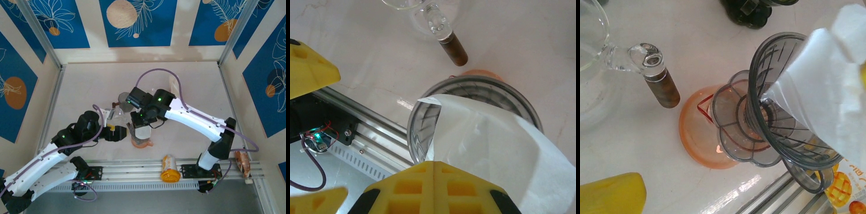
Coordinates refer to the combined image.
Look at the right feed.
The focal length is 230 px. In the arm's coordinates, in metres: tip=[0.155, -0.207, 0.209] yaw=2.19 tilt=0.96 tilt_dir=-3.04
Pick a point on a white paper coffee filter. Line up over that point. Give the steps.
White paper coffee filter: at (842, 88)
Spot straight below the gripper: (655, 182)
Error right in the picture ≈ 0.049 m
Error up in the picture ≈ 0.048 m
Picture right, in the arm's axes = (cos(yaw), sin(yaw)) = (cos(2.19), sin(2.19)) = (-0.580, 0.814)
Picture up, in the arm's axes = (-sin(yaw), cos(yaw)) = (-0.814, -0.580)
Move = error right × picture right + error up × picture up = 0.049 × (-0.580, 0.814) + 0.048 × (-0.814, -0.580) = (-0.067, 0.012) m
Target = tip + move = (0.155, -0.207) + (-0.067, 0.012) = (0.088, -0.195) m
Length of the move = √((-0.067)² + 0.012²) = 0.068 m
Lined up before the move (within 0.02 m)? 0.068 ≥ 0.02, so no
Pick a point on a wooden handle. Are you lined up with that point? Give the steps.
Wooden handle: at (664, 83)
Spot straight below the gripper: (655, 182)
Error right in the picture ≈ -0.019 m, ignoring height (the point only appears right of the landing spot because of the viewpoint)
Error up in the picture ≈ 0.080 m
Picture right, in the arm's axes = (cos(yaw), sin(yaw)) = (cos(2.19), sin(2.19)) = (-0.580, 0.814)
Picture up, in the arm's axes = (-sin(yaw), cos(yaw)) = (-0.814, -0.580)
Move = error right × picture right + error up × picture up = -0.019 × (-0.580, 0.814) + 0.080 × (-0.814, -0.580) = (-0.054, -0.062) m
Target = tip + move = (0.155, -0.207) + (-0.054, -0.062) = (0.101, -0.269) m
Length of the move = √((-0.054)² + (-0.062)²) = 0.082 m
Lined up (within 0.02 m)? 0.082 ≥ 0.02, so no
